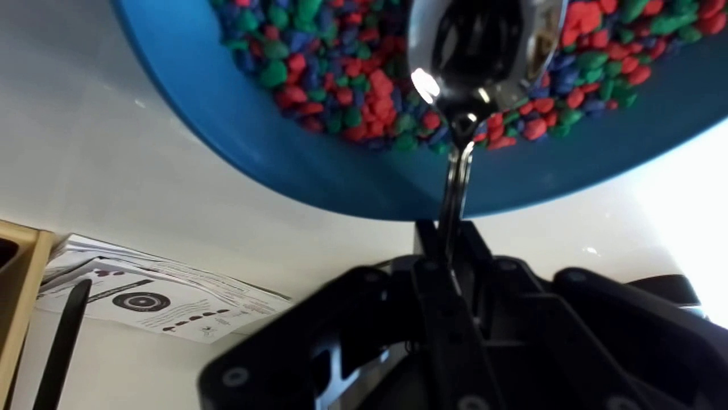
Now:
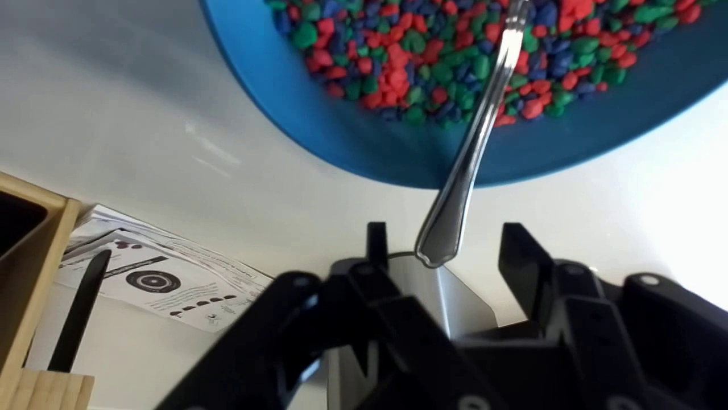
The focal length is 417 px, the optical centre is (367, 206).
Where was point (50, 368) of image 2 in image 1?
out of view
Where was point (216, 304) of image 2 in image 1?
[210, 317]
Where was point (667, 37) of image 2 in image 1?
[688, 48]
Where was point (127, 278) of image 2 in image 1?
[113, 300]
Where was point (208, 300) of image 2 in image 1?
[201, 315]
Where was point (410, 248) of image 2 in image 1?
[407, 254]
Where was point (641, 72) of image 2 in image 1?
[657, 86]
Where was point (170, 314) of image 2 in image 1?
[163, 330]
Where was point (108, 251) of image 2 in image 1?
[88, 281]
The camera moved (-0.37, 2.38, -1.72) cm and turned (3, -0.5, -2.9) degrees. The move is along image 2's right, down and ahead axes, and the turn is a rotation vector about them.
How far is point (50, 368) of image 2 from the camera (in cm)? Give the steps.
Match in image 1: out of view, so can't triangulate
Depth by eye ≈ 24.7 cm
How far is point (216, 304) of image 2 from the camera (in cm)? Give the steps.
Match in image 1: (210, 317)
Lens distortion: small
With the camera's turn undone = (210, 317) rotated by (-3, 0.5, 2.9) degrees = (206, 332)
Parallax in y = 332 − 304 = 28 px
Pixels from centre = 332 − 206 = 126 px
Depth = (focal length × move down − pixels from centre × move ahead) / parallax = (417 × 2.38 − 126 × (-1.72)) / 28 = (992.46 − (-216.72)) / 28 = 1209.18 / 28 = 43.2 cm
